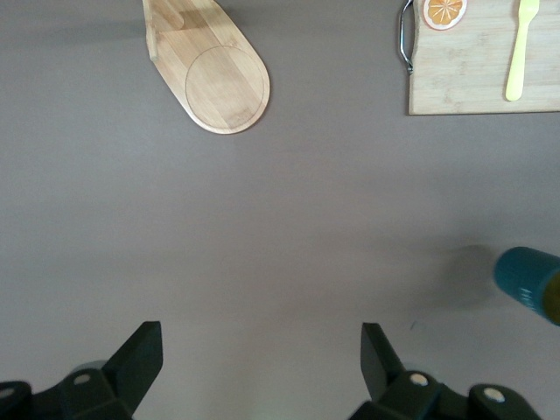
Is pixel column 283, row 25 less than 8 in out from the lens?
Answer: No.
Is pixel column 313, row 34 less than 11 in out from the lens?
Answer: No.
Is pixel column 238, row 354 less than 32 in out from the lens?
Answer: Yes.
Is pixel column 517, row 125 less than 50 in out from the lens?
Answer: Yes.
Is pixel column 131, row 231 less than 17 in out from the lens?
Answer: No.
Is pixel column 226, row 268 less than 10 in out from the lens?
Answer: No.
